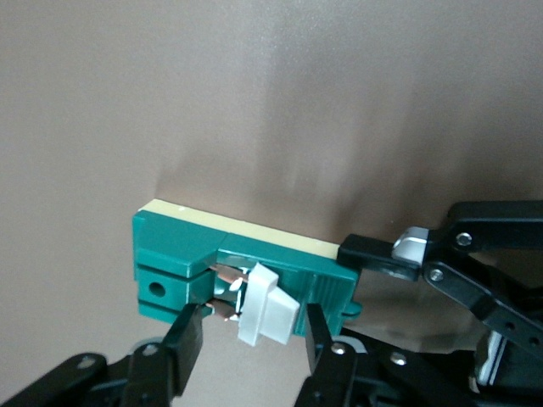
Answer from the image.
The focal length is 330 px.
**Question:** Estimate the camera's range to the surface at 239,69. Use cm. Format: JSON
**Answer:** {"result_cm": 15.2}

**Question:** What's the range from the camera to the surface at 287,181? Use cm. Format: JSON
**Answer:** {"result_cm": 16.8}

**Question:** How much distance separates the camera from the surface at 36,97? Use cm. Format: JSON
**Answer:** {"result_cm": 18.3}

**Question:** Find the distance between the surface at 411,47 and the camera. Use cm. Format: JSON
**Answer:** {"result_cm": 13.3}

